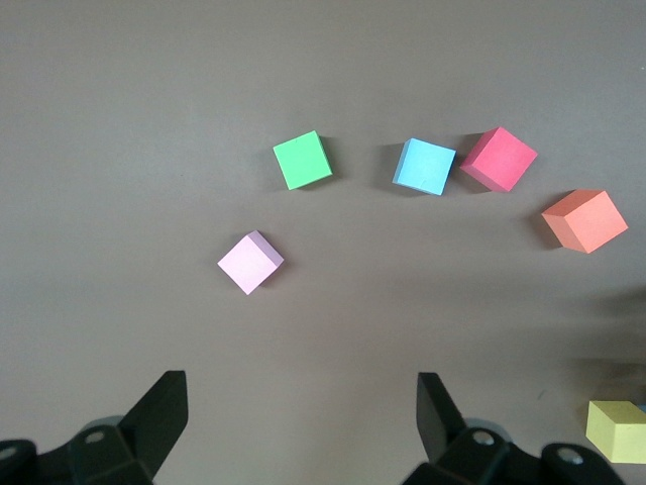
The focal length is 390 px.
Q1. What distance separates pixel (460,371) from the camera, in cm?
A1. Pixel (460,371) sits about 61.1 centimetres away.

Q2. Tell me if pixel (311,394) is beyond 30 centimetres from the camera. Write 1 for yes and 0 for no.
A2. 1

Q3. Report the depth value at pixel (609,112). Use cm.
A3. The depth is 54.2 centimetres.

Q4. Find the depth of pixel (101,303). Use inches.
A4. Looks like 24.5 inches.

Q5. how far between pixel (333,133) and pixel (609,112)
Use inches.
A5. ~15.2 inches

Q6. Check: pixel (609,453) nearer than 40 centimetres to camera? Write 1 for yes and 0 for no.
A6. 0

